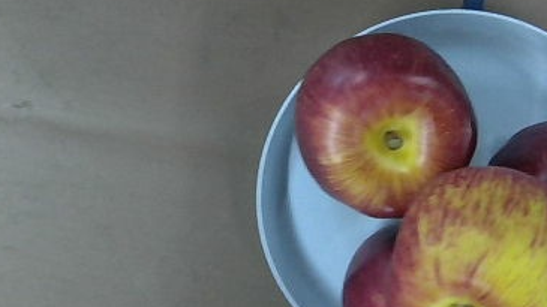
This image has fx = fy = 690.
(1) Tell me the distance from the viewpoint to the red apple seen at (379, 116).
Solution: Roughly 27.5 centimetres.
